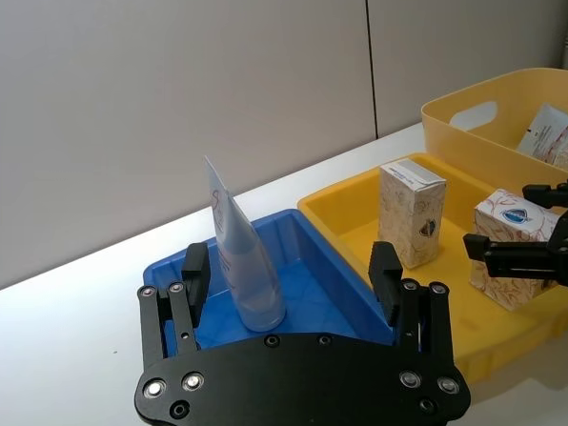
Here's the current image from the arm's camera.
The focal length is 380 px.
distance camera to the tall pale-blue pouch at (240, 258) = 277 mm
line length the tall pale-blue pouch at (240, 258) to the spot at pixel (486, 161) = 269 mm
z offset the spot at pixel (444, 21) from the spot at pixel (293, 29) = 118 mm
depth reading for the spot at pixel (45, 65) = 386 mm
range delta the spot at pixel (373, 215) minus the spot at pixel (486, 161) = 96 mm
